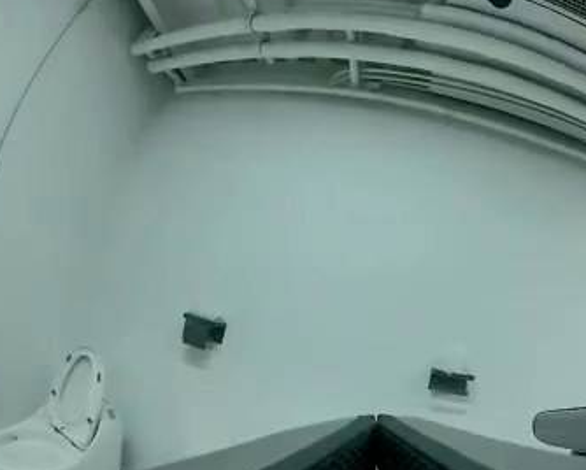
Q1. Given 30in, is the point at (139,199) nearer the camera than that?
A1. No.

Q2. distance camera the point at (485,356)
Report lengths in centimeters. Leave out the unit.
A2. 84.7

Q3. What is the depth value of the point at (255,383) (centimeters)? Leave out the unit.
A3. 108.4

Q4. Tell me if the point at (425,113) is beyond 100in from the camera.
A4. No.

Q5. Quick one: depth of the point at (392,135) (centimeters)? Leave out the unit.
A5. 139.2

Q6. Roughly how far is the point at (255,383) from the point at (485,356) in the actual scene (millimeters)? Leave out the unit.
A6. 1032

